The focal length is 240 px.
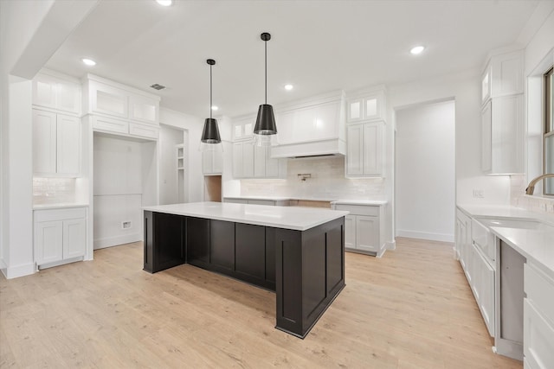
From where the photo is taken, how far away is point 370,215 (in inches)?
159

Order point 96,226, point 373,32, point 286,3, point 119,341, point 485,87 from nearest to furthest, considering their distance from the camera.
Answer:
point 119,341 < point 286,3 < point 373,32 < point 485,87 < point 96,226

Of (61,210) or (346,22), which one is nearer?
(346,22)

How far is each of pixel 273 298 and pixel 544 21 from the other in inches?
151

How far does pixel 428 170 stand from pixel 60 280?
6425 mm

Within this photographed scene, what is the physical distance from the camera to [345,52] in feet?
10.3

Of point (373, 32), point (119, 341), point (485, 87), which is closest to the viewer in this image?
point (119, 341)

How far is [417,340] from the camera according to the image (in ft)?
6.14

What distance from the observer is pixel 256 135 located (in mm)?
2904

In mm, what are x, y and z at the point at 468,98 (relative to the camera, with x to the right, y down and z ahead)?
(2867, -1281, 3662)

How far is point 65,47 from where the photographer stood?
302cm

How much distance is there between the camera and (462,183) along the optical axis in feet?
12.1

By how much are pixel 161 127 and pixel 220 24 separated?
16.3 ft

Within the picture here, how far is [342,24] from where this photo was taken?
2.58 metres

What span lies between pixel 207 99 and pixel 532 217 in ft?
16.5

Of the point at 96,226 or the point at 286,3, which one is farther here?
the point at 96,226

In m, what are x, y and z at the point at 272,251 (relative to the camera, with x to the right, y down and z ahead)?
(-0.05, 0.74, 2.70)

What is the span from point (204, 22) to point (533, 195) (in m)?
4.01

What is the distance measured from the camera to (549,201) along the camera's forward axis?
2.32 meters

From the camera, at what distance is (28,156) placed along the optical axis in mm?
3252

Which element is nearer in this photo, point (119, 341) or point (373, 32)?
point (119, 341)

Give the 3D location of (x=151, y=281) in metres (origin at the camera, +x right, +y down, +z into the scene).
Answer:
(-1.53, 1.18, 2.99)

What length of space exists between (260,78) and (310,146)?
4.97 feet
